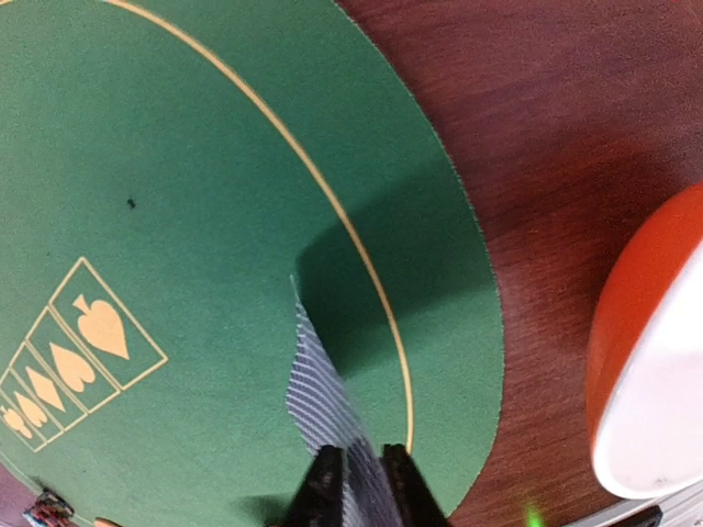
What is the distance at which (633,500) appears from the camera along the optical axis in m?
0.173

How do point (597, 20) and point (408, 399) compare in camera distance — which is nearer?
point (597, 20)

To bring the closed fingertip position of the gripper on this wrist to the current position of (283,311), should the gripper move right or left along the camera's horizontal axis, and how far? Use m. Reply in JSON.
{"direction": "left", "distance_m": 0.026}

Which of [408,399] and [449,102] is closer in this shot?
[449,102]

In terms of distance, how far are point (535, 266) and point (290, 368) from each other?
3.71 inches

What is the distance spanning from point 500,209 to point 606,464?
3.26 inches

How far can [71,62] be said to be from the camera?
0.094m

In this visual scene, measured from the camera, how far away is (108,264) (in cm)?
12.2

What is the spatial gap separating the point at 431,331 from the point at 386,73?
0.083m

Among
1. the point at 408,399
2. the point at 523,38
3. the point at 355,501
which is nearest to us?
the point at 355,501

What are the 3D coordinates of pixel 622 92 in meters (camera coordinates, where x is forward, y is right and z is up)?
(0.091, 0.086, 0.054)

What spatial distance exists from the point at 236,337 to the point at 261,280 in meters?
0.027

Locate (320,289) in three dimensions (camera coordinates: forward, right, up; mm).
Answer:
(120, -12, -9)

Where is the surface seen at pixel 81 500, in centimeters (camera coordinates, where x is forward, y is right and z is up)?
(21.2, -23.5, -20.5)

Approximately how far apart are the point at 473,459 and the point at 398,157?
0.135 meters

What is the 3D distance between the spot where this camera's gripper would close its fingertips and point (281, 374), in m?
0.053

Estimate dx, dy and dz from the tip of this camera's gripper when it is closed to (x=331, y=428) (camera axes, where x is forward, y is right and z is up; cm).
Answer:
(0.5, -0.9, 0.8)

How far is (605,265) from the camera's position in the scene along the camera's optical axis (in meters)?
0.113

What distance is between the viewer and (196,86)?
98mm

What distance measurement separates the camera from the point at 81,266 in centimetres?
12.4

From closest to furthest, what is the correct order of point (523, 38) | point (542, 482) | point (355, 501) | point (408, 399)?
point (355, 501)
point (523, 38)
point (408, 399)
point (542, 482)

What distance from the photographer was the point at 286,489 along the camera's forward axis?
0.165 metres

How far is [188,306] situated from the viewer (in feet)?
0.414

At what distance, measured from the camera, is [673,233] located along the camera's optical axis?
0.065m

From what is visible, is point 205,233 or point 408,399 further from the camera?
point 408,399

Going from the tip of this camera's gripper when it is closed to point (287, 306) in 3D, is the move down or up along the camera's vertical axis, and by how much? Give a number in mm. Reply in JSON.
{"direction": "up", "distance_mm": 39}

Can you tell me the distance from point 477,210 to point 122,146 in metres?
0.119
